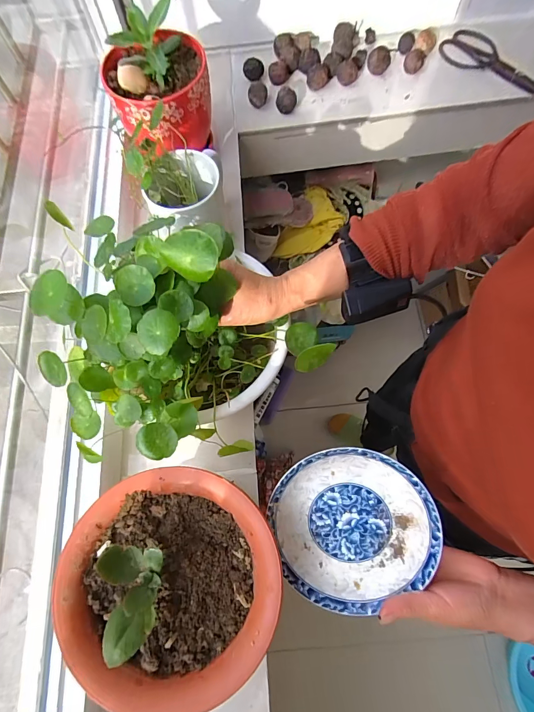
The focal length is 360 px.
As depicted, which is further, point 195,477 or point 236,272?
point 236,272

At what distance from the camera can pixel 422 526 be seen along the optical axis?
309mm

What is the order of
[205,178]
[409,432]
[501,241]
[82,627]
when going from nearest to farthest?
[82,627] → [501,241] → [409,432] → [205,178]

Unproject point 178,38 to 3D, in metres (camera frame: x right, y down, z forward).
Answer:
(-0.124, -0.433, 0.557)

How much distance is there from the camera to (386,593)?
0.307m

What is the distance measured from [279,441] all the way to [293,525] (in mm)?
948

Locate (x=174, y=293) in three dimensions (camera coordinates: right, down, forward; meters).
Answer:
(-0.077, -0.048, 0.305)

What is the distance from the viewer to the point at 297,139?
693 mm

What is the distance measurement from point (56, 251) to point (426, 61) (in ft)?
2.412

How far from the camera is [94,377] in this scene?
0.360 m

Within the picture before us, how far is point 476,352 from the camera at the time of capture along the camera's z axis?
27.9 cm

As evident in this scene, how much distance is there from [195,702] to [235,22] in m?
0.973

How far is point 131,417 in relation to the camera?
355 mm

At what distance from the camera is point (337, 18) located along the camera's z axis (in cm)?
75.8

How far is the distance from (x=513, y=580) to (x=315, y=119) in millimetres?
721

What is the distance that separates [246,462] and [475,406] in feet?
0.898

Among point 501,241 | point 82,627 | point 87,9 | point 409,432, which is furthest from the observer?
point 87,9

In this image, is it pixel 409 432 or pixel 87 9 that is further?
pixel 87 9

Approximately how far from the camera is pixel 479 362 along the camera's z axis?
0.901 ft

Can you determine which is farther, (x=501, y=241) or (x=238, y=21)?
(x=238, y=21)

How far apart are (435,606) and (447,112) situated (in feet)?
2.479

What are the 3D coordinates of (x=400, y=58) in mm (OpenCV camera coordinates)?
(234, -510, 702)

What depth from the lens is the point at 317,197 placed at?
2.830ft
